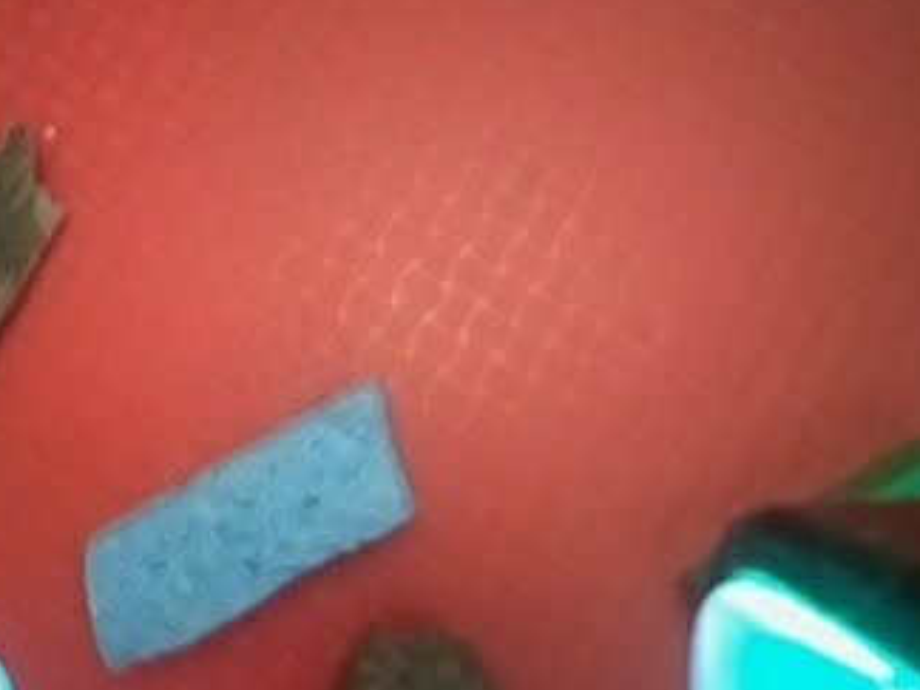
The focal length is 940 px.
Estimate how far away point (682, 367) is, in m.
0.202
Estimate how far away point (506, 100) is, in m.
0.209
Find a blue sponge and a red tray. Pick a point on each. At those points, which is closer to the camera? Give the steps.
Blue sponge: at (191, 560), depth ≈ 17.7 cm
Red tray: at (532, 46), depth ≈ 21.0 cm
Comparison: 17.7 < 21.0
Closer: blue sponge
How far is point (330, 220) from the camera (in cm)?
20.7
